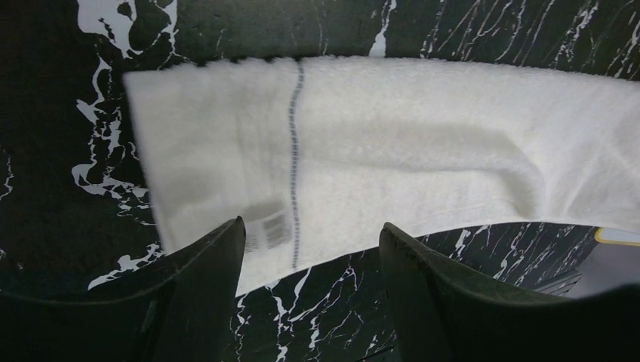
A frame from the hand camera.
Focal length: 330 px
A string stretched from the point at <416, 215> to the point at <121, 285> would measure 0.23 meters.
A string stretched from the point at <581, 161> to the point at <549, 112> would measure 0.10 meters.
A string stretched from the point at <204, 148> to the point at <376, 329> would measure 0.31 meters.
